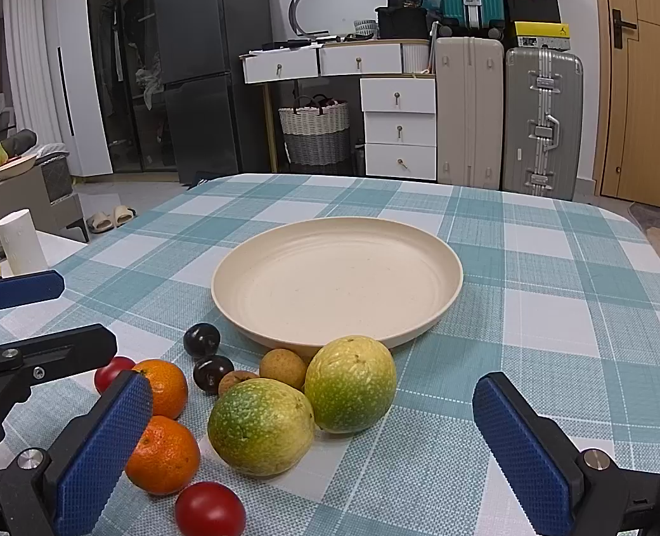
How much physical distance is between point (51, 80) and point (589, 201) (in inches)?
175.95

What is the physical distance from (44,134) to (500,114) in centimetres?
385.8

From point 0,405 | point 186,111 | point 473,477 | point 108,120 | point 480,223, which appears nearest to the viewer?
point 0,405

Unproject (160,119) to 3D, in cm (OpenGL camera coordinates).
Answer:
(-121.2, 107.1, -246.1)

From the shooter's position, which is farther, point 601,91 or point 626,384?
point 601,91

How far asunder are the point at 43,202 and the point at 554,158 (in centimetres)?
217.7

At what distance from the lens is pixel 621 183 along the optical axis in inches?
66.53

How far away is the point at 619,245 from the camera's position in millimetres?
388

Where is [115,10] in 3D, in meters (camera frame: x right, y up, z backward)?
(-1.600, 1.964, -2.133)

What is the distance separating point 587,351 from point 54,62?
163.72 inches

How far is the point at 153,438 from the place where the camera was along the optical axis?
17.3cm

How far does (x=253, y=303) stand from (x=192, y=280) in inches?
3.61

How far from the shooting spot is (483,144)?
1.74 metres

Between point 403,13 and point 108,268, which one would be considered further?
point 403,13

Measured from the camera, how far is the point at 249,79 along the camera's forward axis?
1.97 metres

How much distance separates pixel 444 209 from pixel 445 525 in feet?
1.39

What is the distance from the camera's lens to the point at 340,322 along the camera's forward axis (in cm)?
30.6

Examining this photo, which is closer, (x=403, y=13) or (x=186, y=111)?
(x=403, y=13)

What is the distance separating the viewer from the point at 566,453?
0.07 m

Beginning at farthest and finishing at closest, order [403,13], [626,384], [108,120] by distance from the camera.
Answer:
[108,120] → [403,13] → [626,384]

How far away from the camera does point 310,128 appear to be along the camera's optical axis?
2.02 m

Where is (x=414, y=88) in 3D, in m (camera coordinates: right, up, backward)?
(0.430, 0.891, -1.762)

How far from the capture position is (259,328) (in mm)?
301
